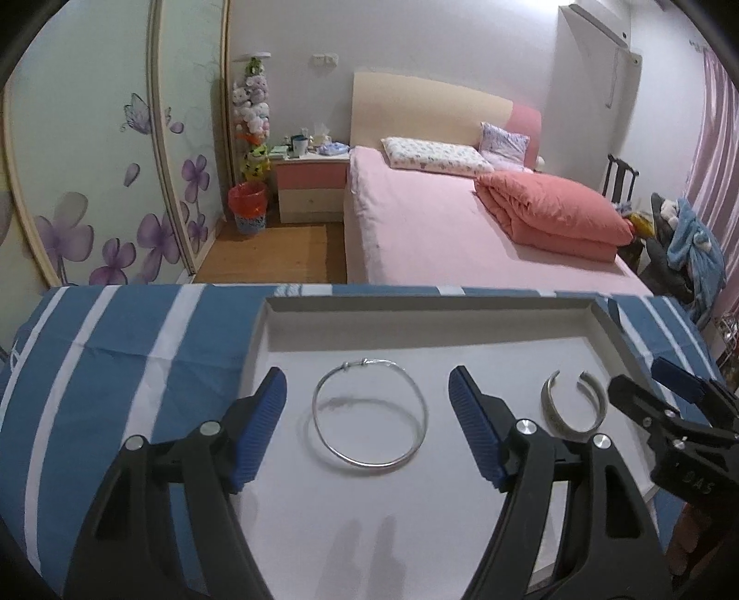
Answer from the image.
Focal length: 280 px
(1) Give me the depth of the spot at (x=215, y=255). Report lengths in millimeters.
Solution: approx. 1474 mm
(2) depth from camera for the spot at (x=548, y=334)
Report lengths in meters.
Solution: approx. 0.228 m
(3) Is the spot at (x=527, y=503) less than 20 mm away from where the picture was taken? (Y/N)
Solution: N
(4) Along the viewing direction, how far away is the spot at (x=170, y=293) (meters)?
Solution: approx. 0.233 m
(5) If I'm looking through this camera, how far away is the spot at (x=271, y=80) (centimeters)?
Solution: approx. 134.3 cm
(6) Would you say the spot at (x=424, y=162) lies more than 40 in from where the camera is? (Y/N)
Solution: Y
